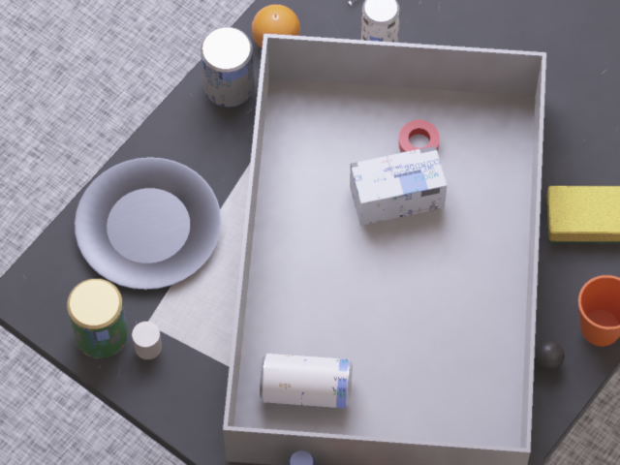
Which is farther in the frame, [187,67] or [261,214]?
[187,67]

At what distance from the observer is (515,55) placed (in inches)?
125.53

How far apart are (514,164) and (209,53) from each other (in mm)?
465

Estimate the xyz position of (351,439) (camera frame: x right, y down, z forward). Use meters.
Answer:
(0.054, 0.269, 2.934)

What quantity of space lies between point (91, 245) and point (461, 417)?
0.574 meters

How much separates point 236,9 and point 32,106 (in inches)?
17.17

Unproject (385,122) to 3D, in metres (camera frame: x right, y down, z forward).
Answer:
(0.109, -0.159, 3.270)

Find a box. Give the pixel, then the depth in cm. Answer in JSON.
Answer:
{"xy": [397, 185], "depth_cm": 314.6}

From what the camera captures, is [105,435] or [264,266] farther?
[105,435]

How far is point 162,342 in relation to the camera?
312.5cm

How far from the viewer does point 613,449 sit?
12.934 feet

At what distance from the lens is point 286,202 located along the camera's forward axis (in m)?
3.214

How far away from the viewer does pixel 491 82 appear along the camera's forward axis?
326.3cm

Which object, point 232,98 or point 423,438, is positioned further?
point 232,98

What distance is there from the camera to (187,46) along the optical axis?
4299 millimetres

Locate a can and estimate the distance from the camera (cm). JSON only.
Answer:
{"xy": [305, 381], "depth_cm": 302.7}

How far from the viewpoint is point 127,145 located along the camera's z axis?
3259 millimetres

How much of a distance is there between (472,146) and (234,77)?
357 mm

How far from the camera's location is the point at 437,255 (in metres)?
3.177
